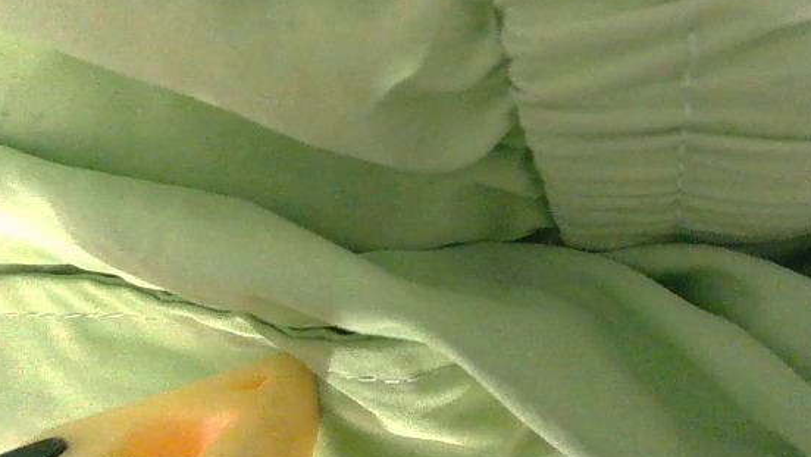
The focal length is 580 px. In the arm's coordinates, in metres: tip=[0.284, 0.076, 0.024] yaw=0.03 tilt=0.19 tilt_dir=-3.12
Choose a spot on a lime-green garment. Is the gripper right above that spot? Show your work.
Lime-green garment: at (304, 56)
Where the gripper would land: (449, 376)
Offset right in the image ≈ -0.016 m
Offset up in the image ≈ 0.054 m
Image right, in the arm's axes = (cos(yaw), sin(yaw)) = (cos(0.03), sin(0.03)) = (1.000, 0.030)
Image up, in the arm's axes = (-sin(yaw), cos(yaw)) = (-0.030, 1.000)
Move = offset right × image right + offset up × image up = -0.016 × (1.000, 0.030) + 0.054 × (-0.030, 1.000) = (-0.018, 0.054) m
Target = tip + move = (0.284, 0.076) + (-0.018, 0.054) = (0.266, 0.130) m
Distance to move = √((-0.018)² + 0.054²) = 0.057 m
Lined up (within 0.02 m)? 0.057 ≥ 0.02, so no
